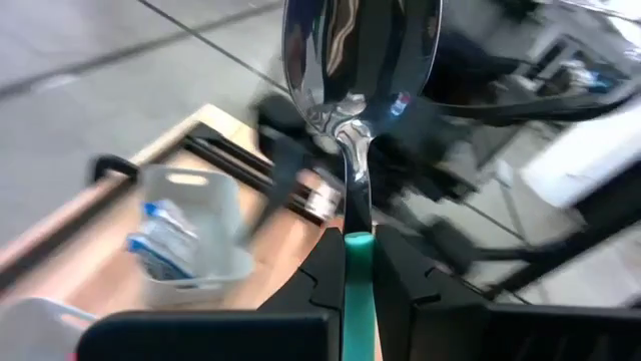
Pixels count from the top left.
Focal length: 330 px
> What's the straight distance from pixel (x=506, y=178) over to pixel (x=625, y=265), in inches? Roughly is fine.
approximately 137 in
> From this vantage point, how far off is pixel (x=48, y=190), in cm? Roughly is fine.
approximately 131 cm
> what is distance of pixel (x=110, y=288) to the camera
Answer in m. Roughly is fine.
approximately 0.42 m
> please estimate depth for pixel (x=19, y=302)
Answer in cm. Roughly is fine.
approximately 36 cm
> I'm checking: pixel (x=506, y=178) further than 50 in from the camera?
yes
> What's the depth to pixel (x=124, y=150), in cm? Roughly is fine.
approximately 163 cm
